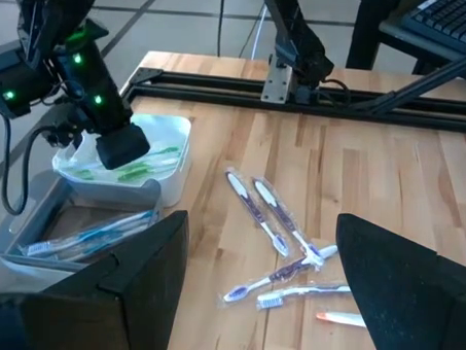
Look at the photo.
### Looking at this frame, should the TCP go left to align with the blue-bristled toothbrush at (279,243)? True or false?
False.

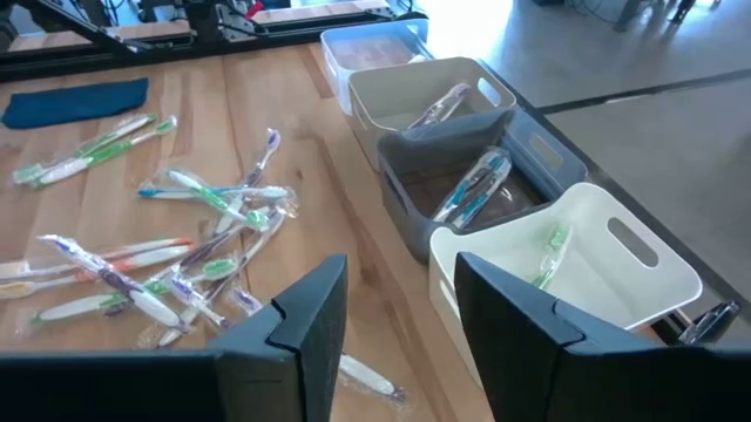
### Looking at this frame, should the TCP go left to align with the grey bin at (426,163)? True or false?
False.

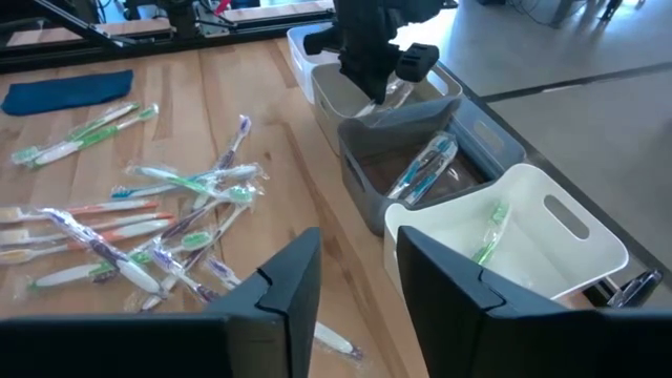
### Looking at this frame, should the TCP go left to align with the grey bin at (383,137)? True or false?
False.

